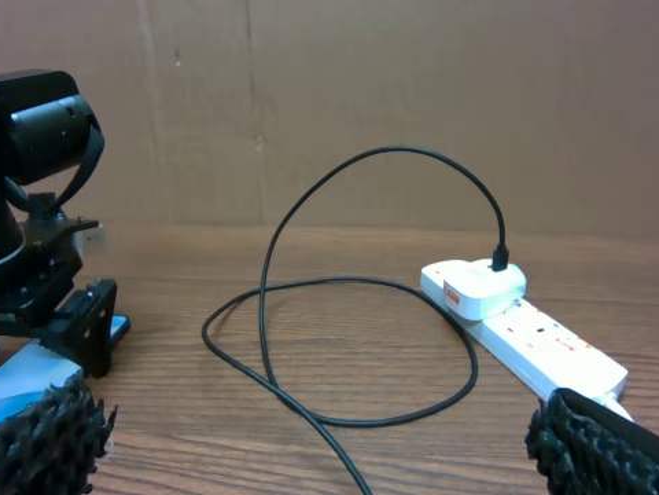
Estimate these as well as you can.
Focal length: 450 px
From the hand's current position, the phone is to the left.
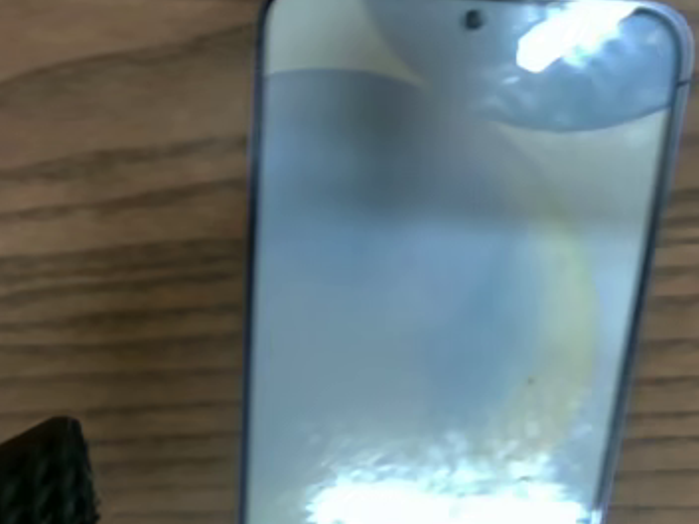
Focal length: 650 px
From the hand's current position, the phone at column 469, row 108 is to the right.
